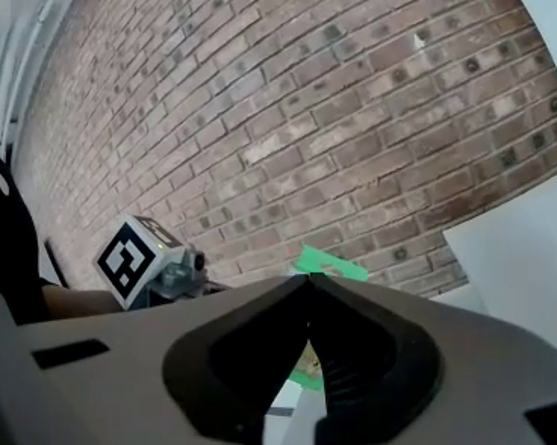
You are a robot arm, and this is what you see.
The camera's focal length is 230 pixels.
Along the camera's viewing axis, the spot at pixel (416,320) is 6.9 centimeters out.
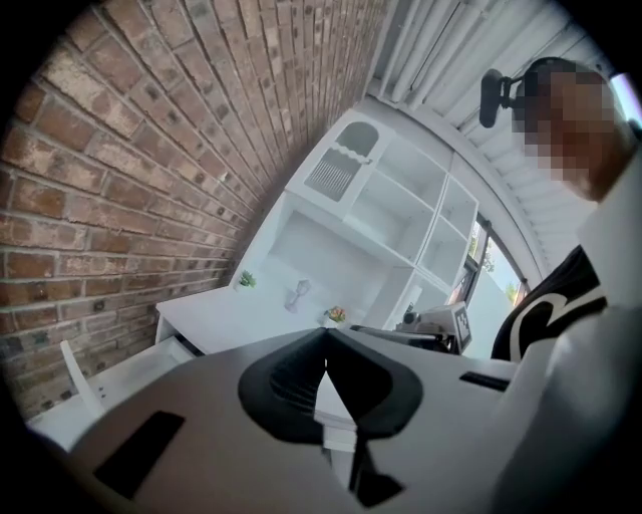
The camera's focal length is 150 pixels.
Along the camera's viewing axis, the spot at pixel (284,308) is 76.1 centimeters out.
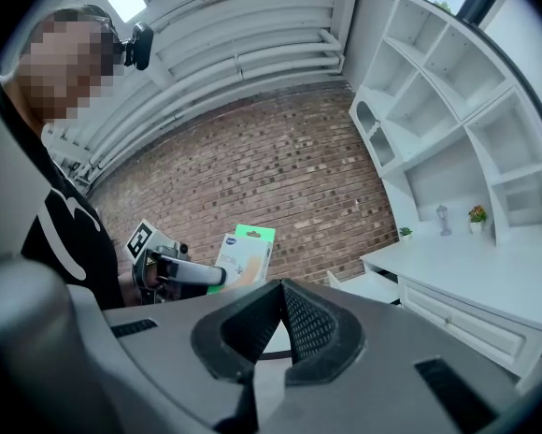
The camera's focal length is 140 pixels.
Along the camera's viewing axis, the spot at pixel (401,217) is 81.3 centimeters out.
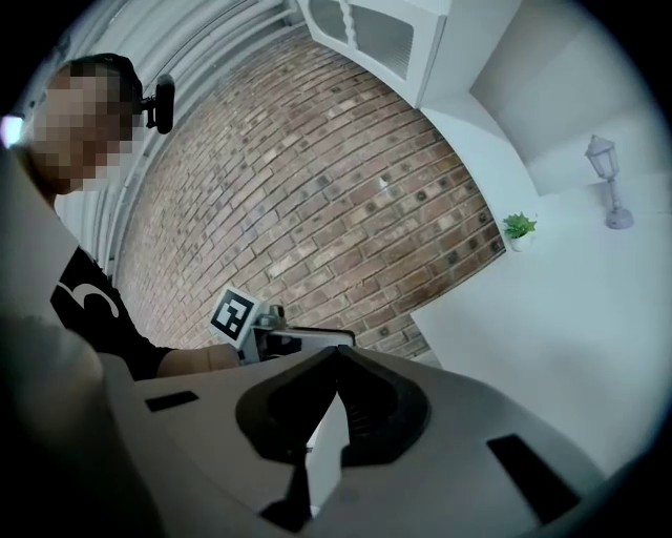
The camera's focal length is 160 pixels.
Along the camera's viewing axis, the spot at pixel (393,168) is 48.4 centimeters out.
